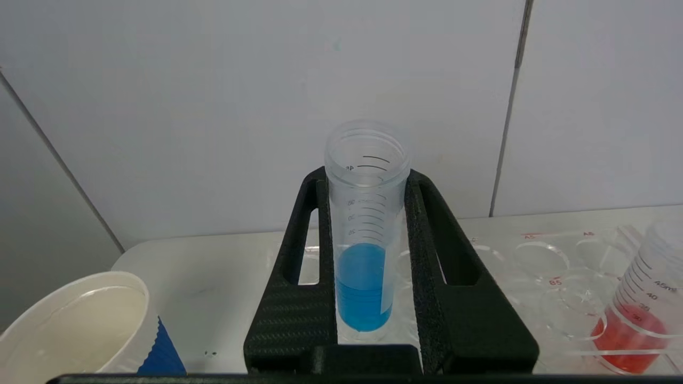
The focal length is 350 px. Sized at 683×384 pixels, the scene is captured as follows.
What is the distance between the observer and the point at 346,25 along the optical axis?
24.6cm

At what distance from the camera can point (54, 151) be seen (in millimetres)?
320

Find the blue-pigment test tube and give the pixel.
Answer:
[366,234]

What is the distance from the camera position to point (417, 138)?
29.8cm

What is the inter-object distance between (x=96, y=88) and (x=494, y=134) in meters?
0.34

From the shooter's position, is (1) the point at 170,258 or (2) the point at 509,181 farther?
(1) the point at 170,258

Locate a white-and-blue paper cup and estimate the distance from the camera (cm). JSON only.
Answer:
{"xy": [74, 325], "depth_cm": 21.2}

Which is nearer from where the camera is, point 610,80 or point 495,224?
point 610,80

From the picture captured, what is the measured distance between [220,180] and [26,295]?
0.41 meters

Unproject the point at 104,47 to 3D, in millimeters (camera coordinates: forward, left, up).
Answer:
(259, 178, 108)

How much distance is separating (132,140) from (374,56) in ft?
0.74

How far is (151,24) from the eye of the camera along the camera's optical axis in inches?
9.76

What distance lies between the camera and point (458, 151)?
30.6 centimetres

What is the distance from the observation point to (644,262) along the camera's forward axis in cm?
15.9

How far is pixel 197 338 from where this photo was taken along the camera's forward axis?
0.30 metres

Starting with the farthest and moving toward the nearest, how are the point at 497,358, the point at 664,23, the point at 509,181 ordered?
the point at 509,181 > the point at 664,23 > the point at 497,358

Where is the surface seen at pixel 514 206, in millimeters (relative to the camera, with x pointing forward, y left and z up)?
(343, -176, -17)

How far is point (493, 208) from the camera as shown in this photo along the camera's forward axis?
34.4 centimetres

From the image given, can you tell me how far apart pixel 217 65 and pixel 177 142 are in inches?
3.34
